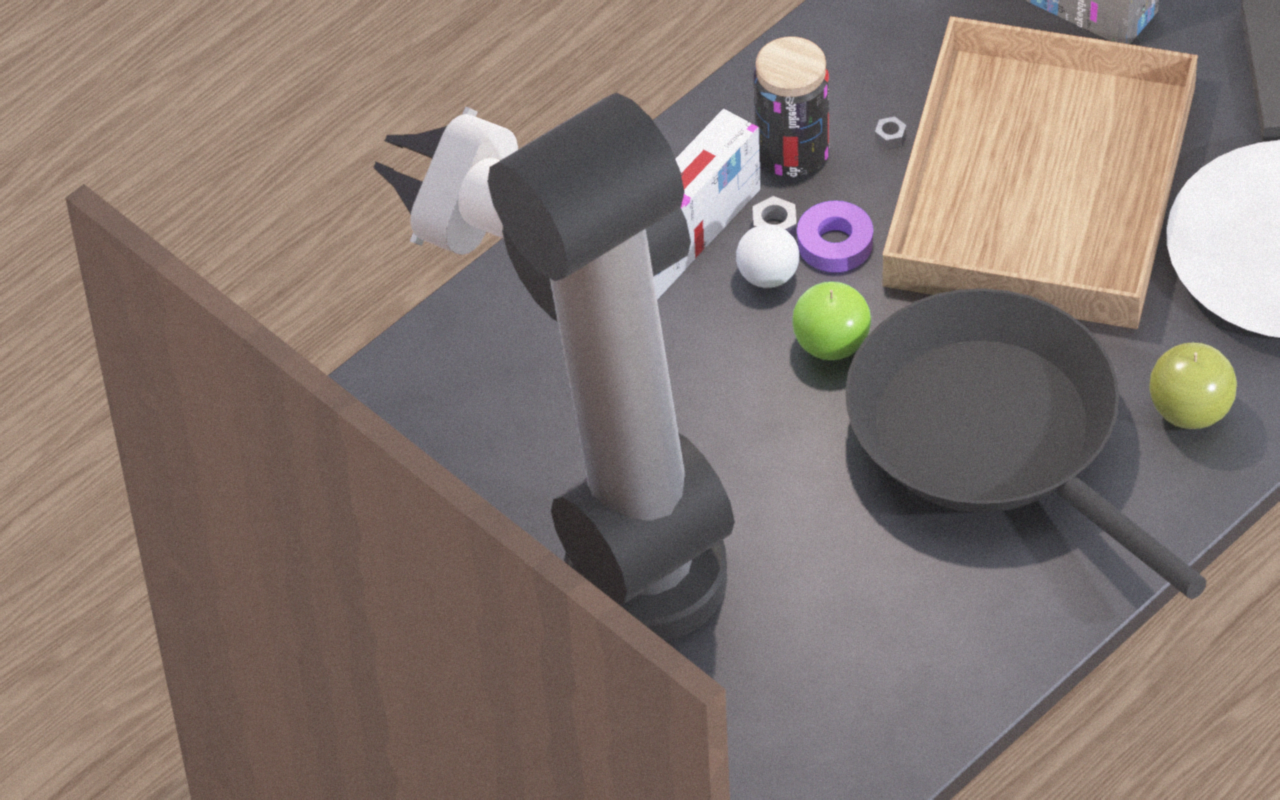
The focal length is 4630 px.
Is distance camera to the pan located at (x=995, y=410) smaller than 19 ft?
yes
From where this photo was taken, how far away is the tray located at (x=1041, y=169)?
It's roughly 14.0 ft from the lens.
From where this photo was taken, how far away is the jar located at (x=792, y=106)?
Roughly 13.8 ft.
